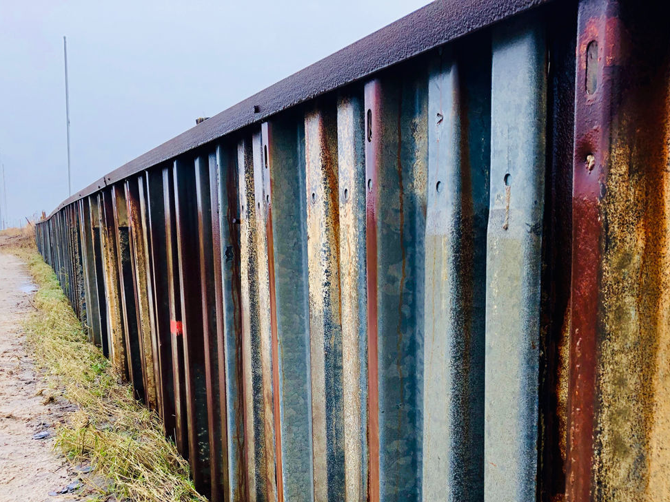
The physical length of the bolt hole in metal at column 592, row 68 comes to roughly 8 cm.
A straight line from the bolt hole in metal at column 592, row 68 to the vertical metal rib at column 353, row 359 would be 86 cm long.
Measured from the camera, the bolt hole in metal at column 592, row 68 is 117 cm away.
